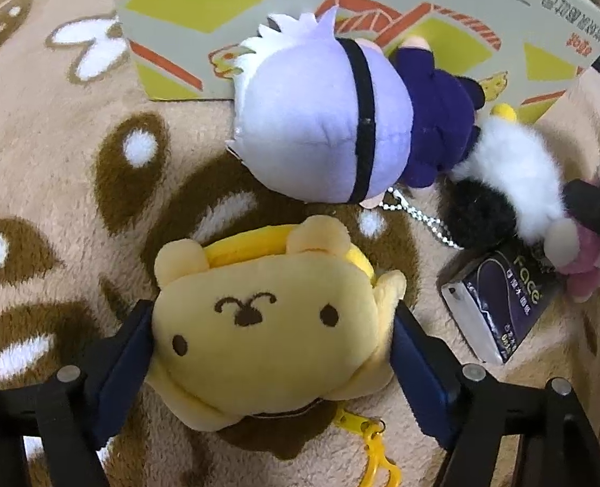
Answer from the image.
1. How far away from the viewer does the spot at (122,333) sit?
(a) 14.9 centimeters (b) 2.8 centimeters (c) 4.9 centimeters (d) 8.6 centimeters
d
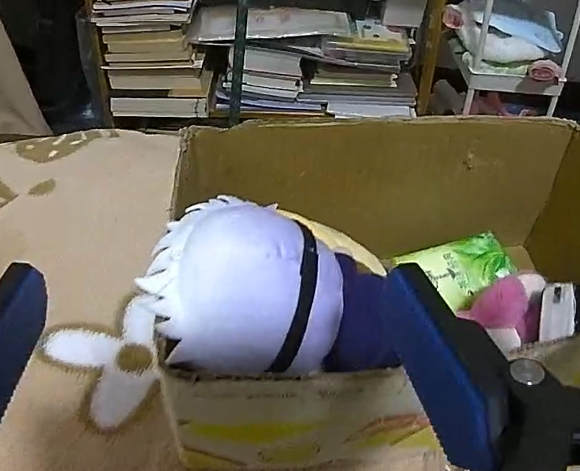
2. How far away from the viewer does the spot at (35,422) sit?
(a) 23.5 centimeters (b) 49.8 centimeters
a
